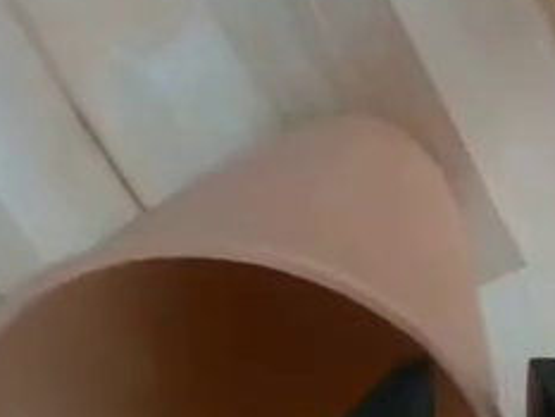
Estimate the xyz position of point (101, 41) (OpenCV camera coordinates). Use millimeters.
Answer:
(-45, -44, 223)

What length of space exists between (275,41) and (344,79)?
0.020 m

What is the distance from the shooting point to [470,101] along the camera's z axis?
0.204m

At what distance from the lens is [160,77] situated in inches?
8.76

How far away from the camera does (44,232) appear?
25.0 centimetres

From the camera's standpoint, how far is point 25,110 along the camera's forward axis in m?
0.236

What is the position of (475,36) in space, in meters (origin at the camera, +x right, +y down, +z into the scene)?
(0.051, -0.044, 0.198)

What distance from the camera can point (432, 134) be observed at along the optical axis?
0.687 ft

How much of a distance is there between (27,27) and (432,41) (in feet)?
0.357

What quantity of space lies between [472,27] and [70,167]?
0.399ft

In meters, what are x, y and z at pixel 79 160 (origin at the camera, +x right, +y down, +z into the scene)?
(-0.055, -0.013, 0.238)

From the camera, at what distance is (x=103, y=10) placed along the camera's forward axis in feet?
0.721

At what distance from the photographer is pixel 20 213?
250 mm

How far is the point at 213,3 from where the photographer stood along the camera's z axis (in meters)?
0.212

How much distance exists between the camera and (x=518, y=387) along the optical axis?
232mm

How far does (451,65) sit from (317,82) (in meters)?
0.036
